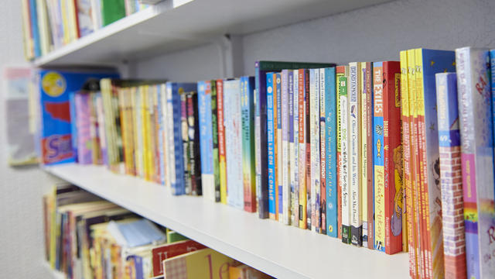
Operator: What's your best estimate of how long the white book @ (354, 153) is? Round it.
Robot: 20 centimetres
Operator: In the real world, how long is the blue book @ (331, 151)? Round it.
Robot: 19 centimetres
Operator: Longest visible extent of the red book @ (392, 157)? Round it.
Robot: 20 centimetres
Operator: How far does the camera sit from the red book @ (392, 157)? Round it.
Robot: 65 centimetres
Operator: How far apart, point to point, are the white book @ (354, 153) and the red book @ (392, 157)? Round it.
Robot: 5 centimetres
